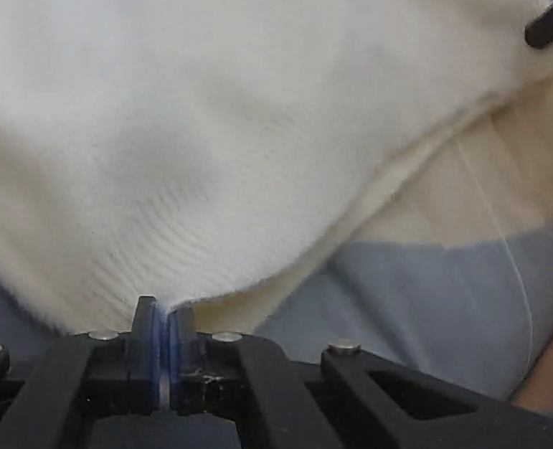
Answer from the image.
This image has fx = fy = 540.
(1) which of the spot at [255, 381] and the spot at [283, 143] does the camera see from farther away
Reply in plain English.
Solution: I think the spot at [283, 143].
(2) Along the optical axis, what's the offset from the spot at [301, 272] to the spot at [472, 242]? Reply in plain English.
Solution: It's 4.6 centimetres farther away.
(3) From the camera, how far is the spot at [23, 79]? Reply in plain English.
Solution: Its depth is about 22.9 centimetres.
(4) Next, the distance between the spot at [472, 242] and the spot at [450, 218]. Reply in plain English.
Solution: Approximately 1.8 centimetres.
(5) Tell me how far into the scene the spot at [277, 405] sits, measured from the camera. Reply in plain English.
Solution: Somewhere near 8.0 centimetres.
(6) What's the camera depth reading for the spot at [450, 218]? Reply in plain English.
Solution: Depth: 28.4 centimetres.
